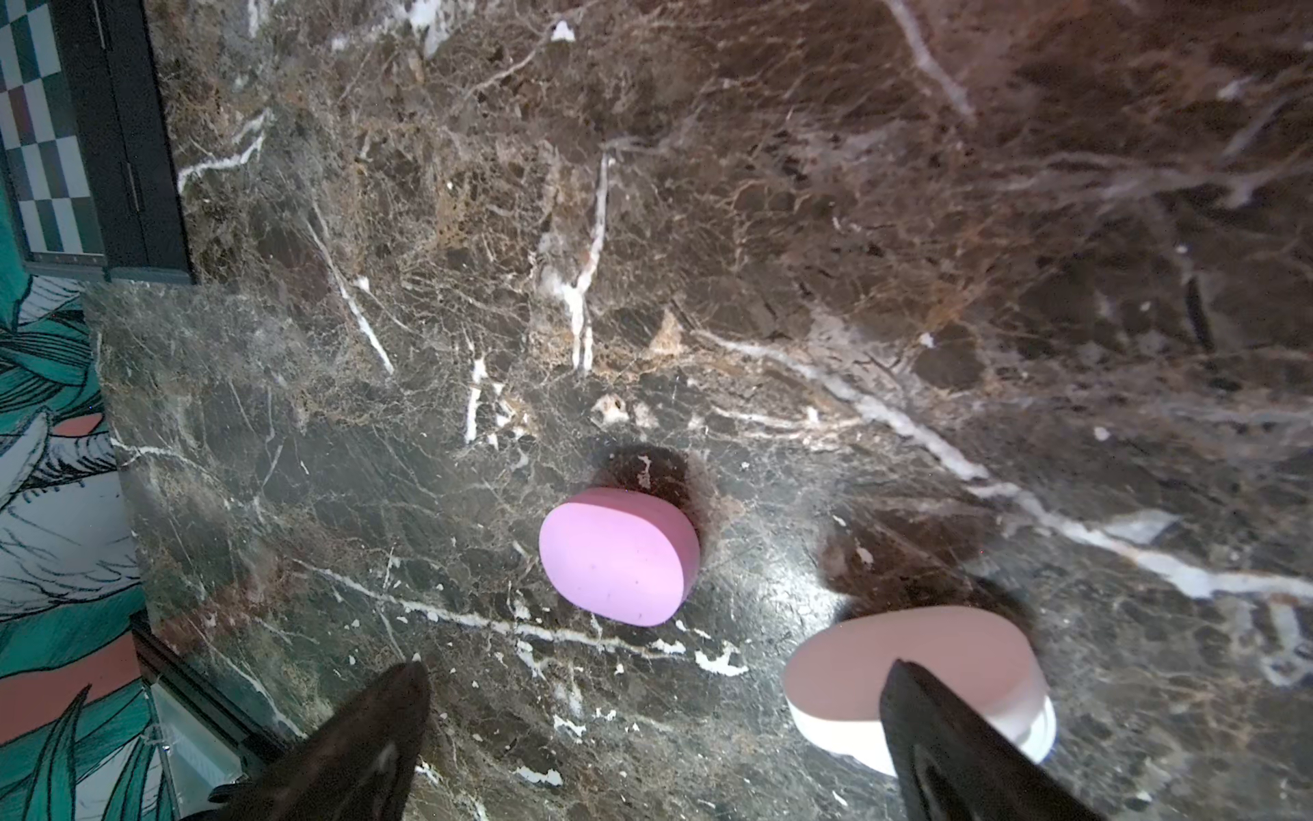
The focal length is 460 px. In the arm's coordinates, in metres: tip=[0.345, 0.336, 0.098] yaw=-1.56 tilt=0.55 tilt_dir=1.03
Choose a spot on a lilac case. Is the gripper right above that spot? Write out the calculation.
Lilac case: at (617, 540)
Going straight down, the gripper lands at: (750, 536)
Gap right in the image: about -0.039 m
Gap up in the image: about 0.001 m
Image right, in the arm's axes = (cos(yaw), sin(yaw)) = (cos(-1.56), sin(-1.56)) = (0.011, -1.000)
Image up, in the arm's axes = (-sin(yaw), cos(yaw)) = (1.000, 0.011)
Move = gap right * image right + gap up * image up = -0.039 * (0.011, -1.000) + 0.001 * (1.000, 0.011) = (0.001, 0.039) m
Goal = tip + move = (0.345, 0.336) + (0.001, 0.039) = (0.346, 0.375) m
Length of the move = sqrt(0.001^2 + 0.039^2) = 0.039 m
Lined up (within 0.02 m)? 0.039 >= 0.02, so no
